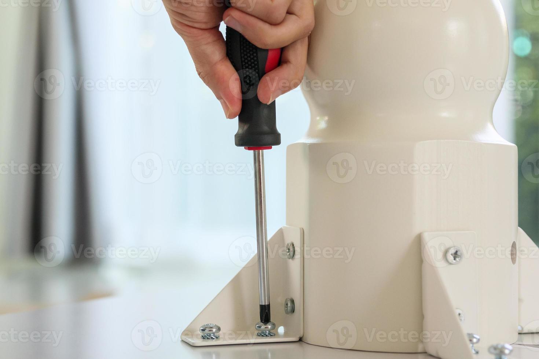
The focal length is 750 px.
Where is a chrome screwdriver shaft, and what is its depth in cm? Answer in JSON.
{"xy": [262, 243], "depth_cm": 43.4}
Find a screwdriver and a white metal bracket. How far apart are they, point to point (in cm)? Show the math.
Screwdriver: at (256, 143), depth: about 41.1 cm
White metal bracket: at (246, 299), depth: about 45.0 cm
Gap across the image: about 9.2 cm
Depth gap = 45.0 - 41.1 = 3.9 cm
Straight-line distance = sqrt(gap across the image^2 + depth gap^2) = sqrt(9.2^2 + 3.9^2) = 10.0 cm
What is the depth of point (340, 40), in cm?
41.6
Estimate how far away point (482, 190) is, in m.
0.401
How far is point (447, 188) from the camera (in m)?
0.394
